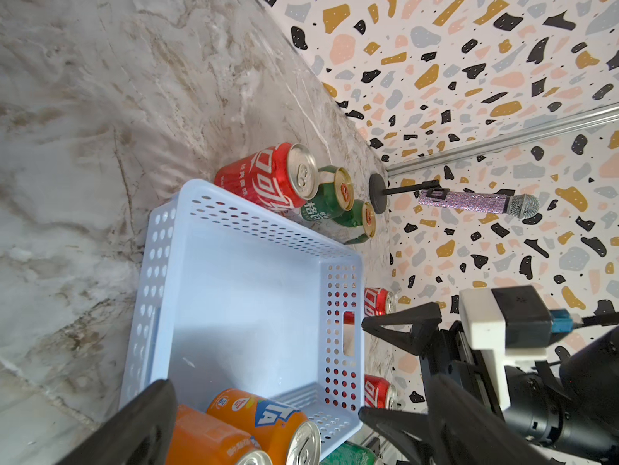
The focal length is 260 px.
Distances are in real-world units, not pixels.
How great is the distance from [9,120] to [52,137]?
0.022m

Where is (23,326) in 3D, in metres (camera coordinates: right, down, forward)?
(-0.195, 0.059, 0.168)

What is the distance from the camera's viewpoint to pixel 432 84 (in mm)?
595

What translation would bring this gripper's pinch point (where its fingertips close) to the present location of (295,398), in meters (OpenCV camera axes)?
(-0.019, 0.183, 0.295)

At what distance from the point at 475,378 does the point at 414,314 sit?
2.67 inches

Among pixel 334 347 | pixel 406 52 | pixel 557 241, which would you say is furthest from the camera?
pixel 557 241

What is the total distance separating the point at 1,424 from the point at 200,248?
7.01 inches

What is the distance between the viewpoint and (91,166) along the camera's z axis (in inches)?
8.27

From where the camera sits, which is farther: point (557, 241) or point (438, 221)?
point (438, 221)

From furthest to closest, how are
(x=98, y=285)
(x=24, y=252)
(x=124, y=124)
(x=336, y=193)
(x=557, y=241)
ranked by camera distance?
(x=557, y=241), (x=336, y=193), (x=124, y=124), (x=98, y=285), (x=24, y=252)

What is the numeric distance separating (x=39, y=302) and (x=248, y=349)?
208 mm

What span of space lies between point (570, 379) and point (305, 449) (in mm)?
222

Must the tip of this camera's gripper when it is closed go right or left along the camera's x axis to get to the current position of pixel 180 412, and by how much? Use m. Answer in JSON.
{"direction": "left", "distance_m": 0.110}

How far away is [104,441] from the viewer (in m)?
0.062

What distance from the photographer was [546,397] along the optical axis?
0.210m

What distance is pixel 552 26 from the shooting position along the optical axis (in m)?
0.480

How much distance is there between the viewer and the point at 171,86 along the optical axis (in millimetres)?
277

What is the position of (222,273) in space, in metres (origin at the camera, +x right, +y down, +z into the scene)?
(-0.103, 0.046, 0.303)

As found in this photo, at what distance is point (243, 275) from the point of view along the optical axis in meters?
0.327

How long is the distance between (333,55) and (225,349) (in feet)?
1.723

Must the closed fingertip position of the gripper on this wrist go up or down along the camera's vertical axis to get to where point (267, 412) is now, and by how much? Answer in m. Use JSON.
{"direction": "down", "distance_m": 0.103}

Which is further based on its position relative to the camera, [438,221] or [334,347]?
[438,221]

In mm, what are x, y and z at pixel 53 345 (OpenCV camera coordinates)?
(-185, 76, 178)

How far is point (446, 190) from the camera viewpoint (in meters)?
0.658

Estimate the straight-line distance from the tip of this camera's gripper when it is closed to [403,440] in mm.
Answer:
162

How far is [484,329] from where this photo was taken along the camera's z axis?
172 mm
